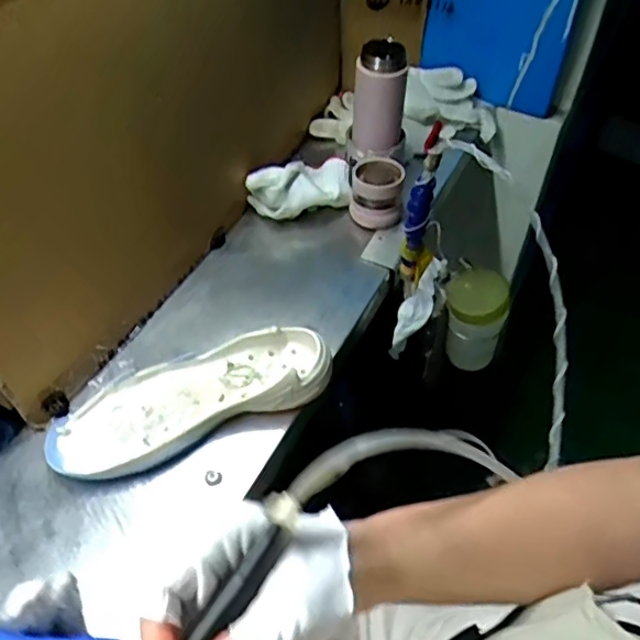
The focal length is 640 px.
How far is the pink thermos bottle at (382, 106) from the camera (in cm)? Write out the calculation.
Edges: (383, 38), (375, 156)
True span ≈ 15.0 cm
Apparent span = √((383 - 375)² + (156 - 38)²) = 118 px
Distance from the camera = focal length · true span / apparent span = 640 · 15.0 / 118 = 81.4 cm
